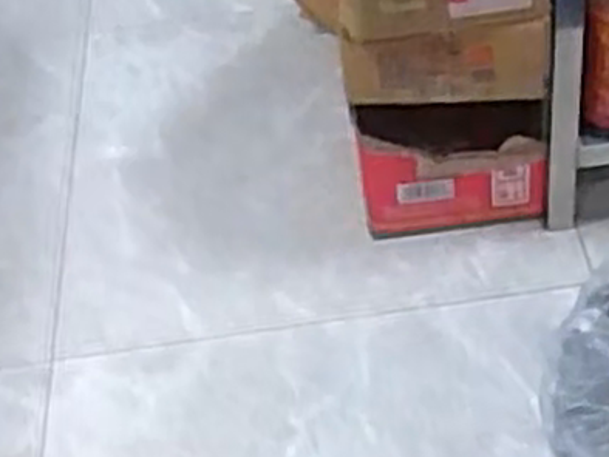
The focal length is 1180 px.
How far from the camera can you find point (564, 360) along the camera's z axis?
106.8 cm

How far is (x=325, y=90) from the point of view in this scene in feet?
6.690

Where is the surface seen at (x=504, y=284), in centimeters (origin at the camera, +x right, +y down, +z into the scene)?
(29.7, 8.4, 174.4)

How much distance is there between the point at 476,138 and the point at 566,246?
9.21 inches

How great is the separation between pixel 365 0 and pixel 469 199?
440 mm

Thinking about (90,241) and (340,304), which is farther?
(90,241)

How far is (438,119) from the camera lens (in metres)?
1.644

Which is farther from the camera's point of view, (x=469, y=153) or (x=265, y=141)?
(x=265, y=141)

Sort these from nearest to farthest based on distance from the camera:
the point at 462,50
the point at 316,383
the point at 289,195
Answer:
the point at 462,50
the point at 316,383
the point at 289,195

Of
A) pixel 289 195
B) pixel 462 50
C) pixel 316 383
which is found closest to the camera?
pixel 462 50

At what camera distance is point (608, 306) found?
1.106 m

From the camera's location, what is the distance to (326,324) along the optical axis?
5.686ft

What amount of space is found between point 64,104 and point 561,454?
135.0 cm

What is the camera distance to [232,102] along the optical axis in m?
2.079

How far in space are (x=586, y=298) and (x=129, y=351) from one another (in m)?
0.843

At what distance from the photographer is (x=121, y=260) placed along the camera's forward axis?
6.339 ft

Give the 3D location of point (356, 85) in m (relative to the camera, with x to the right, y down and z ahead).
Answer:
(0.070, -0.195, 1.596)

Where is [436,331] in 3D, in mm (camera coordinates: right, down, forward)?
(192, 148, 1714)

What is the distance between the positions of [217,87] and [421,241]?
51.1cm

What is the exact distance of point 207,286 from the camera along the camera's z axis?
1.851 meters

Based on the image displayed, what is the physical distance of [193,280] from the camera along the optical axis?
186.9cm

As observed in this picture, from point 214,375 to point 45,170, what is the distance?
1.812ft

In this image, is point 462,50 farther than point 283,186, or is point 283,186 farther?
point 283,186
